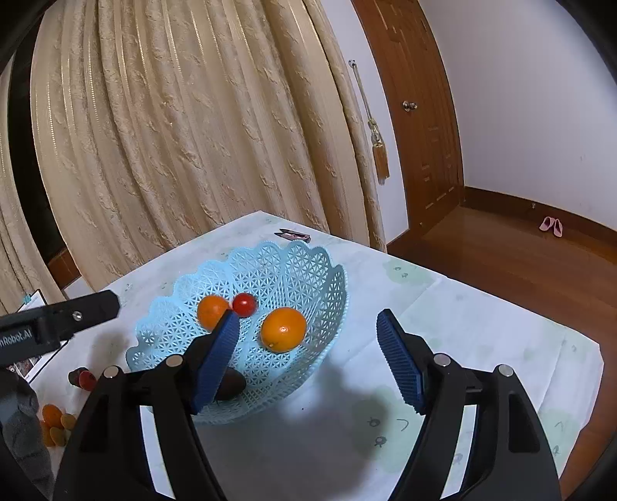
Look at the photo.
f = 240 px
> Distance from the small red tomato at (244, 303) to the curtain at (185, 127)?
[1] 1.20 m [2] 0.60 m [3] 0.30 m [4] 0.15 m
[2] 0.60 m
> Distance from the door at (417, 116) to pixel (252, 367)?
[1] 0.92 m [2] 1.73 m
[2] 1.73 m
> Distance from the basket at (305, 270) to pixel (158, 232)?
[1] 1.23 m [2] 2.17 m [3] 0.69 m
[3] 0.69 m
